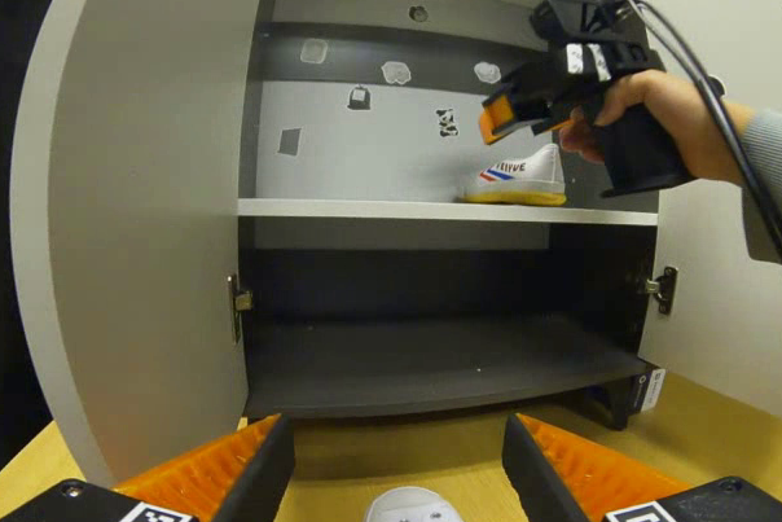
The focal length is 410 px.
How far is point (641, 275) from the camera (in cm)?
42.2
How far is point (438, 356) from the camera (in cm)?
43.1
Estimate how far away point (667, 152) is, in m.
0.21
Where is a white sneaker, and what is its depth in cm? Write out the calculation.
Position in the image: (515, 181)
Edge pixels: (475, 174), (562, 174)
Apparent size = 562 - 475 = 87 px
Actual size ~ 9.5 cm
Depth = focal length * actual size / apparent size = 410 * 9.5 / 87 = 44.8 cm
